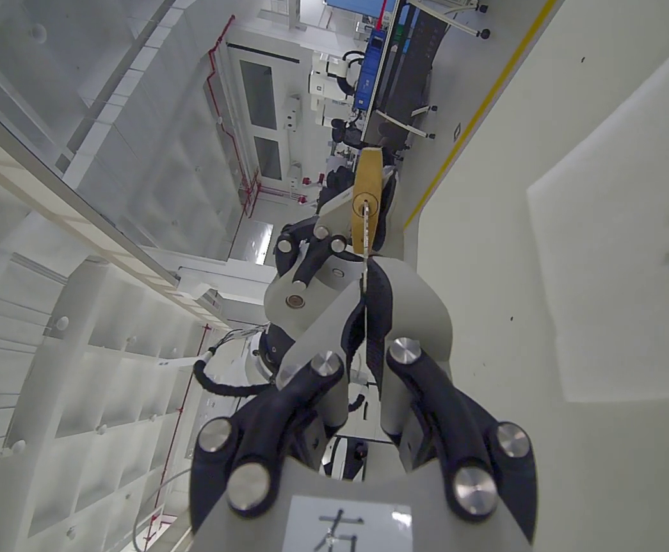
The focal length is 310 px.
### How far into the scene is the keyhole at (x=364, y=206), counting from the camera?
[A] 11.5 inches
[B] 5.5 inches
[B] 5.5 inches

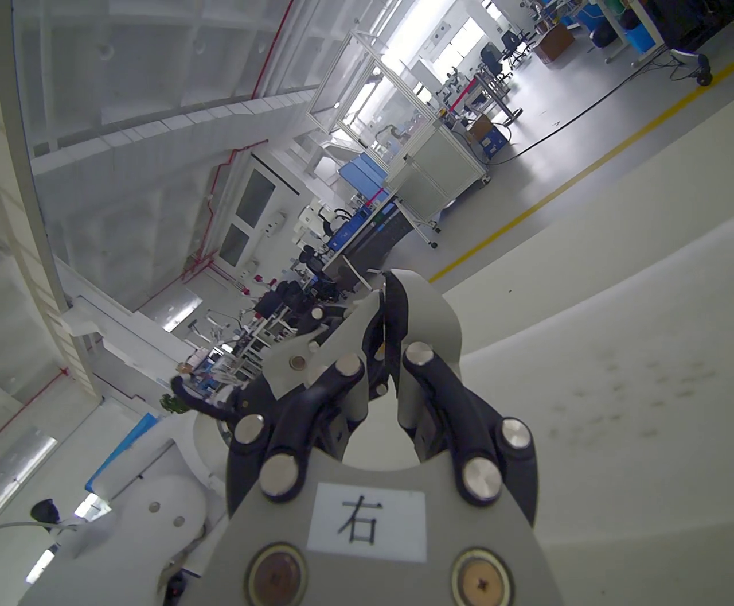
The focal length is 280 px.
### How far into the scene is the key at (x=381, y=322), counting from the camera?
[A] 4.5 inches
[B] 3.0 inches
[A] 4.5 inches

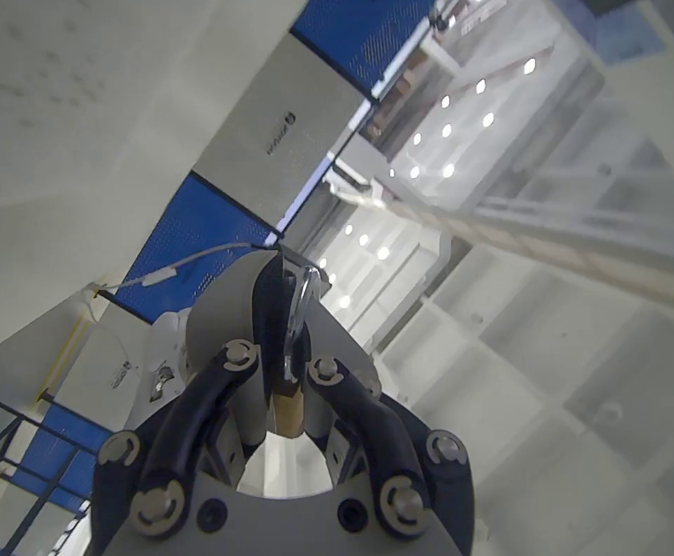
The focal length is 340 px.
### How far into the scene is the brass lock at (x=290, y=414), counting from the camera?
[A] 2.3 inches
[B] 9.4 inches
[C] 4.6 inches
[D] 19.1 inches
[C] 4.6 inches

